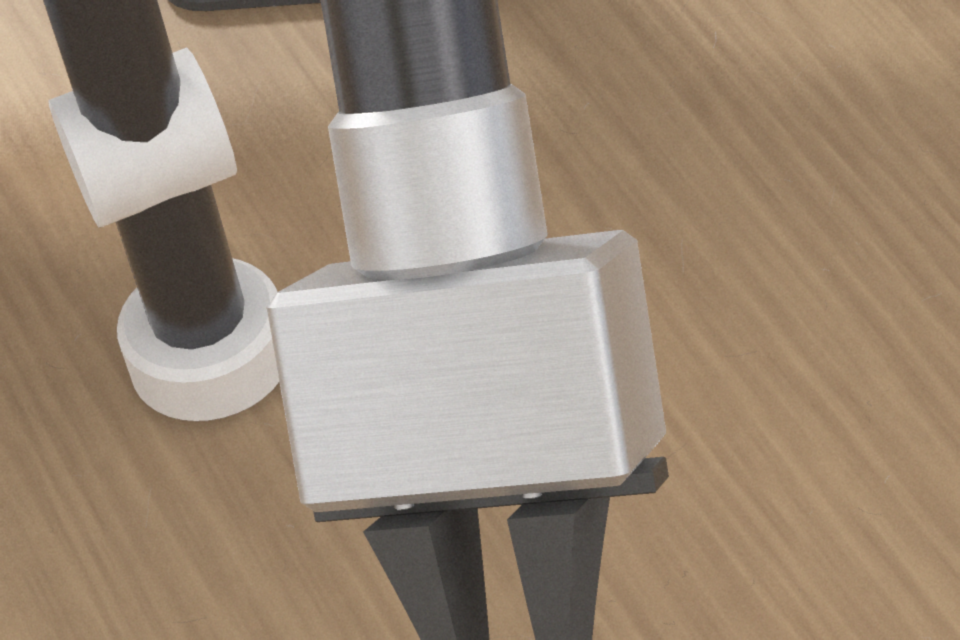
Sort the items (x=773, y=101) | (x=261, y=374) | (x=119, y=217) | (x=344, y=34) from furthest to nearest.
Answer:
(x=773, y=101)
(x=261, y=374)
(x=119, y=217)
(x=344, y=34)

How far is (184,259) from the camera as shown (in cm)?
117.9

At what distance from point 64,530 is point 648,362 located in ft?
1.817

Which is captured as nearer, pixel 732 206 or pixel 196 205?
pixel 196 205

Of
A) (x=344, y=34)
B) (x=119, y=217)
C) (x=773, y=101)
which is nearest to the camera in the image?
(x=344, y=34)

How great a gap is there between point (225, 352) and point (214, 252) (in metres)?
0.051

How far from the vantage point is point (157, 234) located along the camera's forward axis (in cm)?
116.6

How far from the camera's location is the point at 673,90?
4.393ft

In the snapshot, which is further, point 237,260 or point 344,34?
point 237,260

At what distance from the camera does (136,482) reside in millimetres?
1222

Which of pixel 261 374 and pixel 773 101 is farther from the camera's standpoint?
pixel 773 101

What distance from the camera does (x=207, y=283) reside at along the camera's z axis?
1196 millimetres

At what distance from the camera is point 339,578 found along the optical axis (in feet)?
3.849

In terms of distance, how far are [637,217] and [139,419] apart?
248mm

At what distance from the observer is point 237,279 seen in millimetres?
1223

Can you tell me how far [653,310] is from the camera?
1249 mm

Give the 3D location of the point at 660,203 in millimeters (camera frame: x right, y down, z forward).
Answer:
(84, -54, 1291)

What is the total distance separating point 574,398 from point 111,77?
0.466 meters

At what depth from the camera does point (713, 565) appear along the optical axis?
115.3 cm

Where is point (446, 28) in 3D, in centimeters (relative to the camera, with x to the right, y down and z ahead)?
(-0.8, -7.1, 67.6)

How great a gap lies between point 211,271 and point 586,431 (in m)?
0.536

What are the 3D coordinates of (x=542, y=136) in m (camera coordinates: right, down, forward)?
(0.030, -0.088, 1.330)

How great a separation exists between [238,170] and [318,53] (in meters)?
0.085
